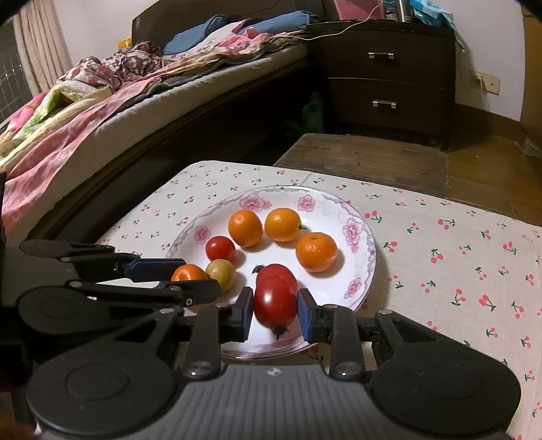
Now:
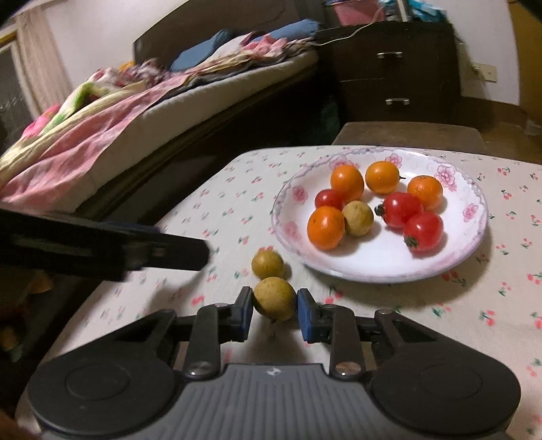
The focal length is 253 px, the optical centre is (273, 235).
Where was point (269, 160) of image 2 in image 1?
[209, 177]
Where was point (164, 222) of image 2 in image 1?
[107, 236]
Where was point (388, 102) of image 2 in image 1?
[374, 104]
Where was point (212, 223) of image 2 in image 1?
[140, 244]
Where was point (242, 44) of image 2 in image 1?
[232, 33]
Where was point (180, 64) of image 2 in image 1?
[172, 47]
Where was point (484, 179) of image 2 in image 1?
[416, 232]
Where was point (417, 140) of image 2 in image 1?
[368, 164]
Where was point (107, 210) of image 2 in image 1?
[64, 222]
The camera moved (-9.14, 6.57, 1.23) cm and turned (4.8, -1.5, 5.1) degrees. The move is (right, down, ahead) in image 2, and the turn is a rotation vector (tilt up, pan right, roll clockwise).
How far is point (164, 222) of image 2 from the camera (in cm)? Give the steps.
Match in image 1: (107, 236)
Lens distortion: too large to triangulate
Depth ~ 31.8 cm
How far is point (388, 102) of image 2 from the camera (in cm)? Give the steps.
Match in image 1: (374, 104)
Lens distortion: too large to triangulate
Depth ~ 82.8 cm
